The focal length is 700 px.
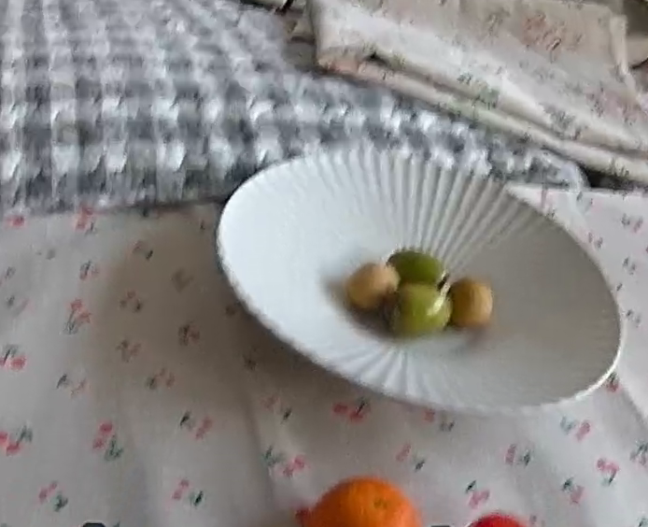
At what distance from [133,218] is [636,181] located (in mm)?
392

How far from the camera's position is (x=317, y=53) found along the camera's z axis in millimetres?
490

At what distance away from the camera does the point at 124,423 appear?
0.931 ft

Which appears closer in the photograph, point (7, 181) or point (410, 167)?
point (7, 181)

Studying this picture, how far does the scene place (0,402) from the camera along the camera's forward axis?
0.919 feet

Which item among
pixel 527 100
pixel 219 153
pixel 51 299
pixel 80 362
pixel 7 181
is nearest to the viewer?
pixel 80 362

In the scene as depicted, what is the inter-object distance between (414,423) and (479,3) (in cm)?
47.7

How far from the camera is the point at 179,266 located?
0.374 metres

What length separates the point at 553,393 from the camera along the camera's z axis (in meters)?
0.296

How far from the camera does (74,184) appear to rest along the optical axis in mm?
389

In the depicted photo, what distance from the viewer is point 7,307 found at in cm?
32.6

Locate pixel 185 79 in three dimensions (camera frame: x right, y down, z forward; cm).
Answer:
(-9.0, -12.5, 45.0)

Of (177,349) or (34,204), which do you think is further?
(34,204)

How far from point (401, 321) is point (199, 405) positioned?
0.111 m

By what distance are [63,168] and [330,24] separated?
0.837ft

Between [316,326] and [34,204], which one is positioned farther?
[34,204]

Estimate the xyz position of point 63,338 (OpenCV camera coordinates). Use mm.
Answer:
(-126, 34, 318)

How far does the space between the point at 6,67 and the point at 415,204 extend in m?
0.278

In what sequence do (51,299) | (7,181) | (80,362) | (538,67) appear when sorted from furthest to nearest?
(538,67), (7,181), (51,299), (80,362)

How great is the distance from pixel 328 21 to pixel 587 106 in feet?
0.768

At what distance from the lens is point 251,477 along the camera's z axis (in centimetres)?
27.4

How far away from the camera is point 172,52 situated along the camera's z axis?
0.474m

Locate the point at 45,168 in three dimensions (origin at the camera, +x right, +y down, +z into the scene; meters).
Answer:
(-0.162, -0.060, 0.385)
